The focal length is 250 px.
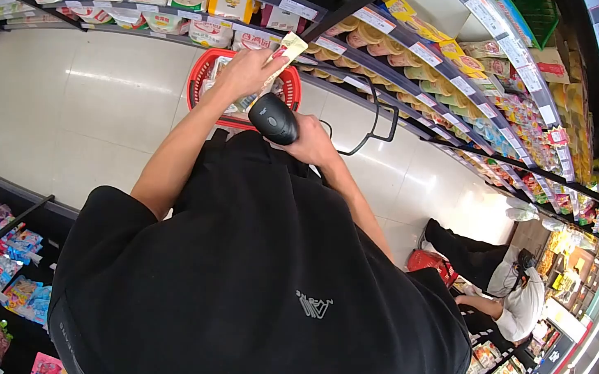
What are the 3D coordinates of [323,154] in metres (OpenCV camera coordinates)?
(0.042, -0.055, 0.428)

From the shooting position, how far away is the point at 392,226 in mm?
1815

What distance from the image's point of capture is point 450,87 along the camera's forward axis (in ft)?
2.215

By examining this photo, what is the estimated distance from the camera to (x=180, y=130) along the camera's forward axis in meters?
0.359

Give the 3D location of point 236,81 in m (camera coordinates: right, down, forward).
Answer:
(-0.098, -0.169, 0.368)

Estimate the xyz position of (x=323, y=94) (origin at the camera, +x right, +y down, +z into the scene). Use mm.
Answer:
(139, -516, 1353)

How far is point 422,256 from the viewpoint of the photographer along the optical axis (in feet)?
5.926

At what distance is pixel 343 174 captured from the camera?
43.5 centimetres

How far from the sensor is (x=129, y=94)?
39.93 inches

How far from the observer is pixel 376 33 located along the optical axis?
0.579 meters

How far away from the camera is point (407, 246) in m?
1.908

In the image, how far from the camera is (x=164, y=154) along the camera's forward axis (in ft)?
1.146

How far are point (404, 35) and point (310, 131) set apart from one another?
346mm

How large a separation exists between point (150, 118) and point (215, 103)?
1095 mm

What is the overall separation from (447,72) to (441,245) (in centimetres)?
154.8
